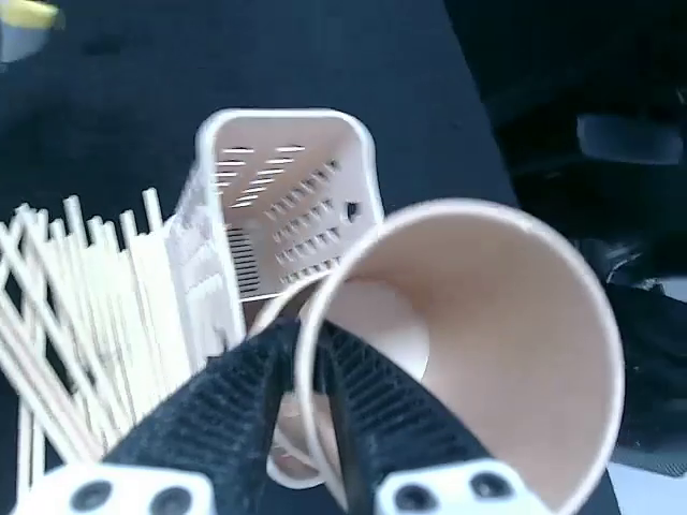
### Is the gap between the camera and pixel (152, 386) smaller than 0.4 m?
yes

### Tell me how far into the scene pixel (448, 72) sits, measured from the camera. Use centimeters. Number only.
46.3

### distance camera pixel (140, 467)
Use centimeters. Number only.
7.9

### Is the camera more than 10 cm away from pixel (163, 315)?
yes

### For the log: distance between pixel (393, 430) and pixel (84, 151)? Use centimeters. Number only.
29.3

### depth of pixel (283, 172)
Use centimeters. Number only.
27.8

